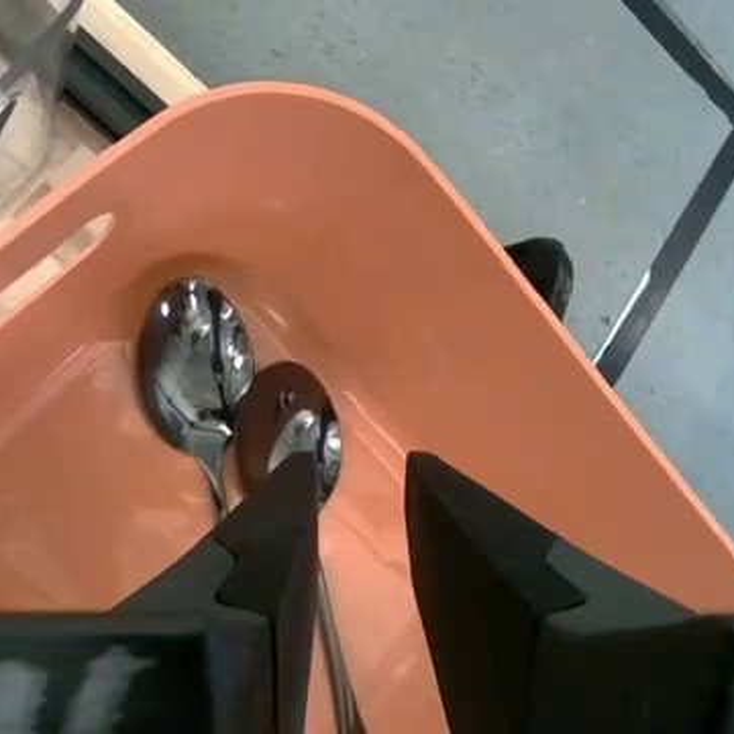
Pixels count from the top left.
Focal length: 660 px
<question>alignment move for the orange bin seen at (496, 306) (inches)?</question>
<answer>1.7in to the right and 0.3in up</answer>
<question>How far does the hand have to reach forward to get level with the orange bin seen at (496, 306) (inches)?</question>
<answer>3.2in</answer>
